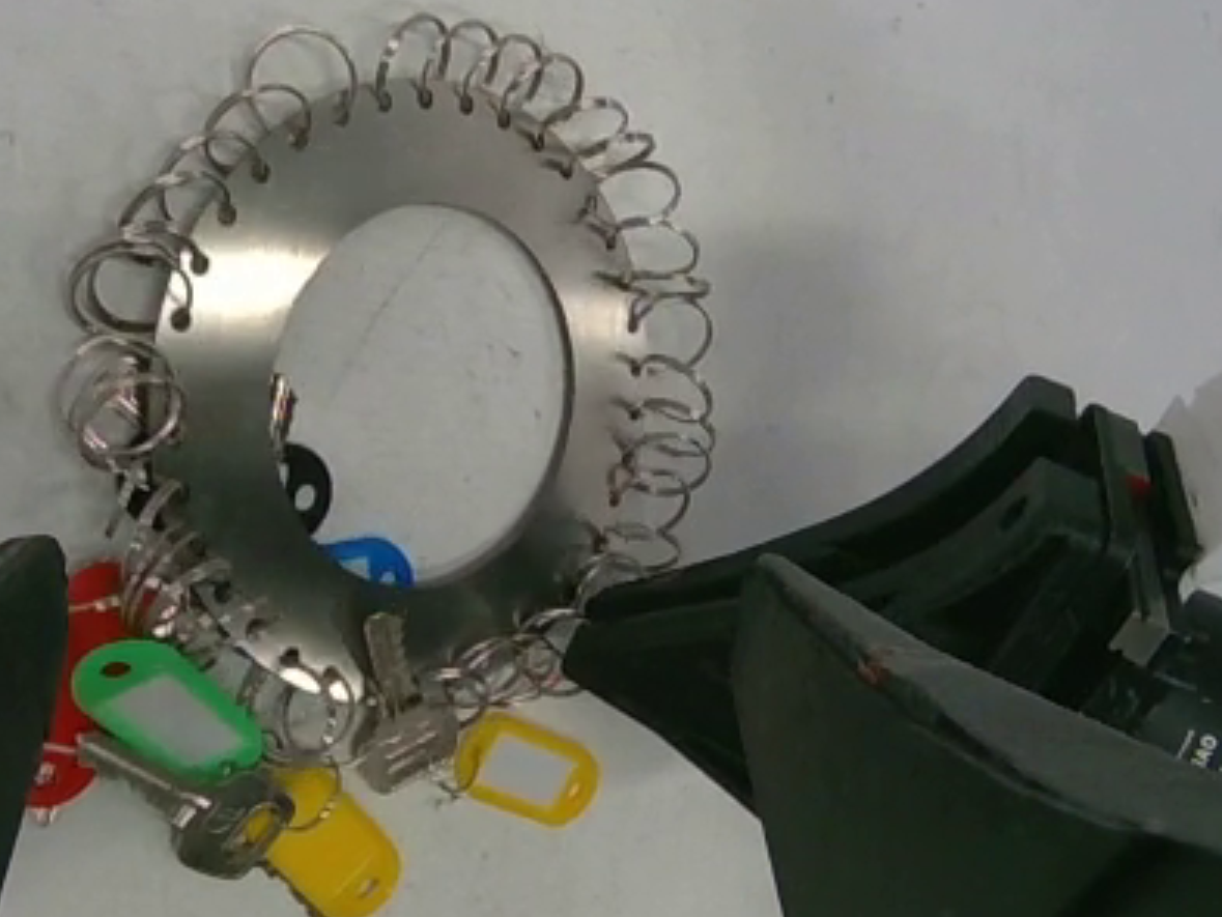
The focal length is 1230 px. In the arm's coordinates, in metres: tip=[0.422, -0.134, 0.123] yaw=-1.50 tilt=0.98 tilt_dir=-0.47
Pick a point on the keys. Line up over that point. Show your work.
Keys: pixel (219, 837)
Where the gripper would land: (79, 481)
Gap right in the picture ≈ 0.028 m
Gap up in the picture ≈ -0.076 m
Picture right, in the arm's axes = (cos(yaw), sin(yaw)) = (cos(-1.50), sin(-1.50)) = (0.071, -0.997)
Picture up, in the arm's axes = (-sin(yaw), cos(yaw)) = (0.997, 0.071)
Move = gap right × picture right + gap up × picture up = 0.028 × (0.071, -0.997) + (-0.076) × (0.997, 0.071) = (-0.074, -0.033) m
Target = tip + move = (0.422, -0.134) + (-0.074, -0.033) = (0.348, -0.167) m
Length of the move = √((-0.074)² + (-0.033)²) = 0.081 m
Lined up before the move (within 0.02 m)? 0.081 ≥ 0.02, so no
